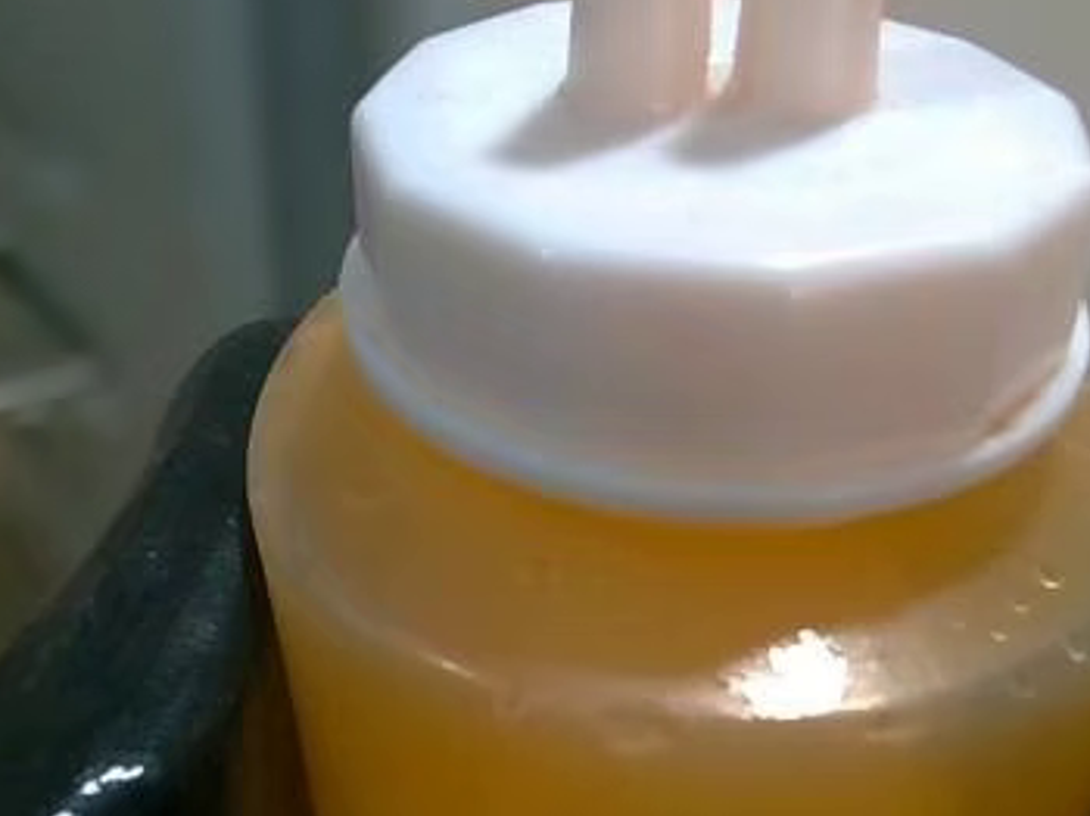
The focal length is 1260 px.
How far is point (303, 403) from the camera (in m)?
0.066
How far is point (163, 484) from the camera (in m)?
0.069
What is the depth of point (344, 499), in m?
0.061
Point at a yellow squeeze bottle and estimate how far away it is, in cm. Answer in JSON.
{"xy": [717, 537], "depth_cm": 5.6}
